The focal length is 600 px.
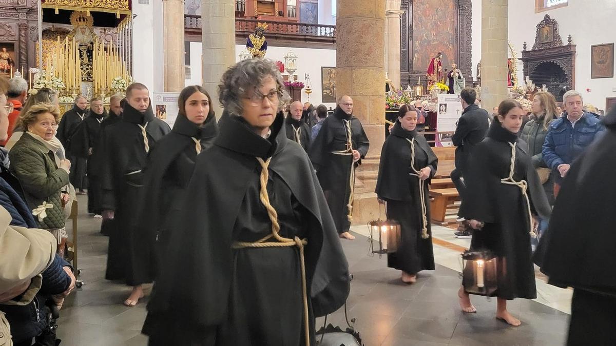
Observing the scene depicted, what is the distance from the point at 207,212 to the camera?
7.45 ft

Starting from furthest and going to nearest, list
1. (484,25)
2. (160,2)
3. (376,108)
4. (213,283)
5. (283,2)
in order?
(283,2) > (160,2) > (484,25) > (376,108) > (213,283)

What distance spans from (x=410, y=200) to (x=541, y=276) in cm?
169

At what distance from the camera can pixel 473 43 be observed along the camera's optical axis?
2964 centimetres

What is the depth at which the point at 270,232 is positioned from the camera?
2375mm

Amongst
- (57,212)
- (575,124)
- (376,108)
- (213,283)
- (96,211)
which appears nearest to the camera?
(213,283)

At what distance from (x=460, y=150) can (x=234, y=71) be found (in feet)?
18.2

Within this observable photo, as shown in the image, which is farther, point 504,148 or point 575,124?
point 575,124

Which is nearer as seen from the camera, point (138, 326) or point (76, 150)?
point (138, 326)

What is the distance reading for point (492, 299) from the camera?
5266 millimetres

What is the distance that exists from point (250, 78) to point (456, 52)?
27.9 meters

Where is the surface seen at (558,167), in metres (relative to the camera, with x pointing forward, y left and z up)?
(6.13, -2.56, 0.06)

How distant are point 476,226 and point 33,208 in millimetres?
3185

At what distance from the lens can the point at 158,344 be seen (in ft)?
7.59

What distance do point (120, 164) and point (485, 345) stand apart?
3300mm

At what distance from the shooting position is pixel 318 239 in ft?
7.94

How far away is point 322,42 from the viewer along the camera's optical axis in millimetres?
25109

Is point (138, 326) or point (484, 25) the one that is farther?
point (484, 25)

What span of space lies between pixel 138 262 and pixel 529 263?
9.96 ft

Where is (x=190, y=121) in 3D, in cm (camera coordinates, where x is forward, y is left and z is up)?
(421, 82, 36)

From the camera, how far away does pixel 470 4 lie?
2908 cm

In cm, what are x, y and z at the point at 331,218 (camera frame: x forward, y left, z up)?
(251, -10, -19)

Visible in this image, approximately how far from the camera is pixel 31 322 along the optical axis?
242 centimetres
